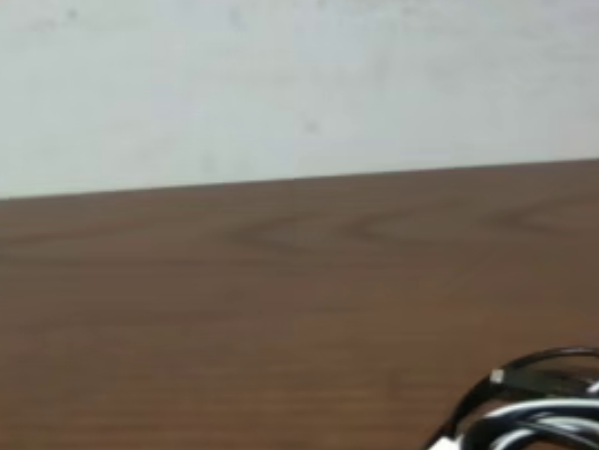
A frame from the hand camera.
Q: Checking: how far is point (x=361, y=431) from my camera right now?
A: 342 mm
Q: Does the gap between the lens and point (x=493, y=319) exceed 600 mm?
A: No
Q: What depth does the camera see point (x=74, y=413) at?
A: 367 mm
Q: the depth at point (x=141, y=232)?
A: 549 mm
